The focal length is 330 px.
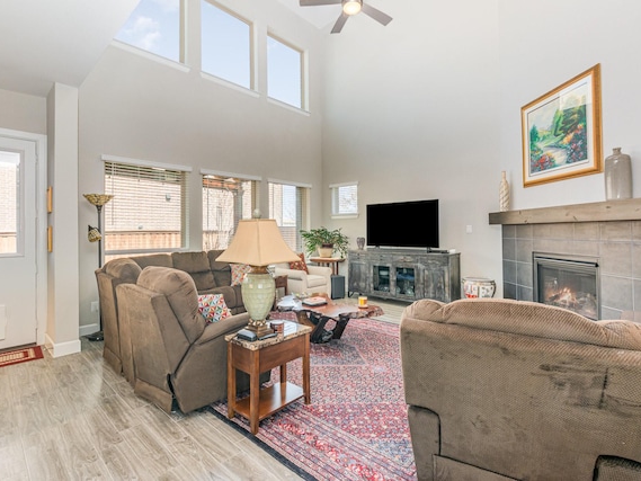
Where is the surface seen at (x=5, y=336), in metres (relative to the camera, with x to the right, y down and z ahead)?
(-3.30, 1.00, 3.34)

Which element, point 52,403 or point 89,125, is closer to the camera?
point 52,403

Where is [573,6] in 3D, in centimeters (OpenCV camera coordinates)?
(249, -231, 332)

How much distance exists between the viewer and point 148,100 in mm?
4514

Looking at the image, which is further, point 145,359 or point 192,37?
point 192,37

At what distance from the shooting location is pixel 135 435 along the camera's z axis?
6.50 ft

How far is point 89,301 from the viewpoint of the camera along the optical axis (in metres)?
3.99

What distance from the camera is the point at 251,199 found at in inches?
233

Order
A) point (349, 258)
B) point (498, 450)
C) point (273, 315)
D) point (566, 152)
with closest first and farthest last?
point (498, 450) → point (566, 152) → point (273, 315) → point (349, 258)

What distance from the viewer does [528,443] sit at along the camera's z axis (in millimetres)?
1214

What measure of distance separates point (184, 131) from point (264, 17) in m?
2.92

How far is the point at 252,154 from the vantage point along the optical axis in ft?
19.2

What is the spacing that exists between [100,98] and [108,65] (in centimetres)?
46

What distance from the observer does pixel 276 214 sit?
6.35 meters

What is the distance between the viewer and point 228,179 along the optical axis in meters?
5.56

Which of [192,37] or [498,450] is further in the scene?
[192,37]

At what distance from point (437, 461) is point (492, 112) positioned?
497cm

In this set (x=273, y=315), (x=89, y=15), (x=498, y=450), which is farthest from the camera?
(x=273, y=315)

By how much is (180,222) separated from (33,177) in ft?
5.93

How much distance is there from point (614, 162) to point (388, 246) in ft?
11.1

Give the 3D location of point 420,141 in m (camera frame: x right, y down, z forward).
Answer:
(1.73, -1.72, 5.76)

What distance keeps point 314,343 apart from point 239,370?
1.53 m

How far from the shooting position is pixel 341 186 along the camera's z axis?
691 cm
